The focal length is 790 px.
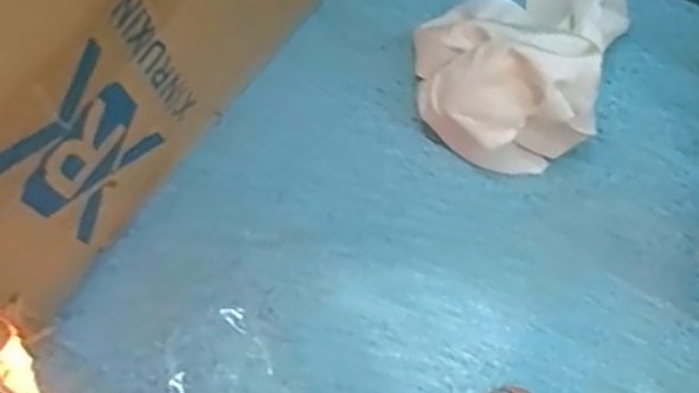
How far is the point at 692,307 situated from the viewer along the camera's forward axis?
32.0 cm

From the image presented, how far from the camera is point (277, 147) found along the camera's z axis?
1.187 ft

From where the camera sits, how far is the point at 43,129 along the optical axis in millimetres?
263

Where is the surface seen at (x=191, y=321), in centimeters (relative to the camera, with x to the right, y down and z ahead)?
(-6.1, 4.9, 33.9)

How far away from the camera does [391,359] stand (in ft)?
1.068

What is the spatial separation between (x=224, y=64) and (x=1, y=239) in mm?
112

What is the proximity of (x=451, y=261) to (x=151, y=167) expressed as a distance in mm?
129

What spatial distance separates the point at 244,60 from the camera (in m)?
0.361

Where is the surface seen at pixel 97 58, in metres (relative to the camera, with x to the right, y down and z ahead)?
(-0.077, -0.044, 0.265)

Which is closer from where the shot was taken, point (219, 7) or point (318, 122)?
point (219, 7)

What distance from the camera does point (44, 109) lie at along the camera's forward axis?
25.7cm

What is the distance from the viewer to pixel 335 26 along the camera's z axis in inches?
15.04

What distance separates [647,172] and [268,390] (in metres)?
0.187

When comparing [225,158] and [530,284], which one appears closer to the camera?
[530,284]

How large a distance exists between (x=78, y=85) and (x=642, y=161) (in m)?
0.230

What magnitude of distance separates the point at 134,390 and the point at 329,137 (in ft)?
0.418

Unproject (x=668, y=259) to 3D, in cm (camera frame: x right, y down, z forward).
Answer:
(13.9, 2.8, 32.9)

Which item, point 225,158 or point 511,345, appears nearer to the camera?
point 511,345

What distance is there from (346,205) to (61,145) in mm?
117

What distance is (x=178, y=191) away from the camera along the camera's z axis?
0.362 meters

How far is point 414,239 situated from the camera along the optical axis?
342 mm
